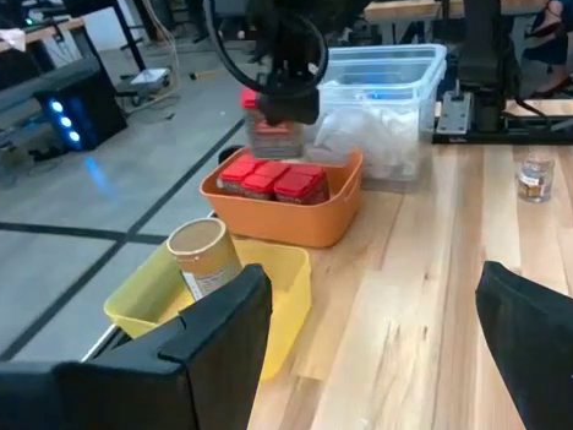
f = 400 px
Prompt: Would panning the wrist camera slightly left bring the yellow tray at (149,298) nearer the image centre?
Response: Yes.

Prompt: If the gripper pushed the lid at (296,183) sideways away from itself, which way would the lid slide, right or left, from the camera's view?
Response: Left.

